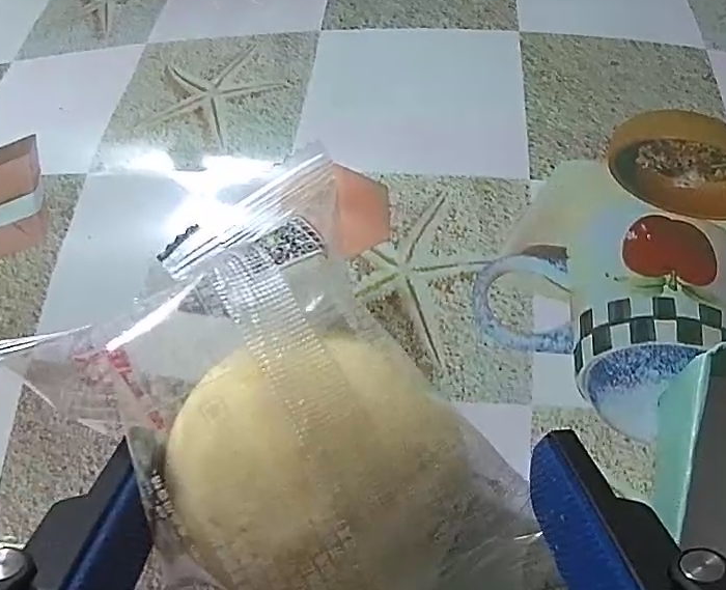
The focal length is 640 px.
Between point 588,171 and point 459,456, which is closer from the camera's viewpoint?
point 459,456

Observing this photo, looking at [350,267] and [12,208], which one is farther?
[12,208]

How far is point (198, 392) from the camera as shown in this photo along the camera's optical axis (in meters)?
0.108

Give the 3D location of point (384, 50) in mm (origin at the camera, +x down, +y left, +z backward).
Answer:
(-79, -7, -195)

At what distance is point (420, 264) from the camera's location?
15.9 cm

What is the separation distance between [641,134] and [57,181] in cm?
18.1

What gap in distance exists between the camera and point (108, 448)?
5.72 inches

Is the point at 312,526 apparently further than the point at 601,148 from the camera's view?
No

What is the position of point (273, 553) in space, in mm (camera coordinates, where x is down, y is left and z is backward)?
(42, 14, -96)

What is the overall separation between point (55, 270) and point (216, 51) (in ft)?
0.305

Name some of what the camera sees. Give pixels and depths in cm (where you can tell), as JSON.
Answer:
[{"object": "clear wrapper", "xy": [324, 471]}, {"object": "mint-green box", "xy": [697, 429], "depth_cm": 10.2}]

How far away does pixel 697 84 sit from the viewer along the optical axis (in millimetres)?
176

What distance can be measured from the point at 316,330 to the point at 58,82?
0.167 m

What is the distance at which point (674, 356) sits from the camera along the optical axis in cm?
14.0

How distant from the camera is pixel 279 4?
8.38 inches

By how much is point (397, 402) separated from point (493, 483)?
0.034 metres

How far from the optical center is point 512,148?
0.564 ft

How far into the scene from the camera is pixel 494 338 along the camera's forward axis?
148 mm
